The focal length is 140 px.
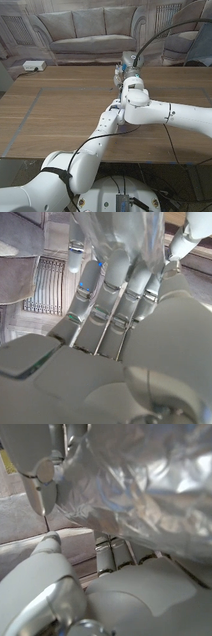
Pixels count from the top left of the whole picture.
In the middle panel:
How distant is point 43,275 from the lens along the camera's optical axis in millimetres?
520

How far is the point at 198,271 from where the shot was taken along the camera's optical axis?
1.456ft

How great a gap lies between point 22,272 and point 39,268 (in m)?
0.07

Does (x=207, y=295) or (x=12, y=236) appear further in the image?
(x=12, y=236)

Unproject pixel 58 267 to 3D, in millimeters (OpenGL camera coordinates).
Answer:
(-156, 157, -503)

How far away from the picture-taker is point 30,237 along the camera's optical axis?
1.656ft

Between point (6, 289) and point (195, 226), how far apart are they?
616 mm

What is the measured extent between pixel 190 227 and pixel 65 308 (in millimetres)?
481

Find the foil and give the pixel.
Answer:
(122,227)

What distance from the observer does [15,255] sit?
52.2cm

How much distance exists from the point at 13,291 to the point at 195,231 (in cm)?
60.2

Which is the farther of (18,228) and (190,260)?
(18,228)

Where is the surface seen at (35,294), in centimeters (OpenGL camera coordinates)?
(-24.8, 7.5, -53.3)

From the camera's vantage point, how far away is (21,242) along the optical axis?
1.669 ft

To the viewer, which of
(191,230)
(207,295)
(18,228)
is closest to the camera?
(191,230)

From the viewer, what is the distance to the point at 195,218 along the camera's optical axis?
4.29 inches

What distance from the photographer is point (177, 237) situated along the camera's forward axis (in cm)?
14.1
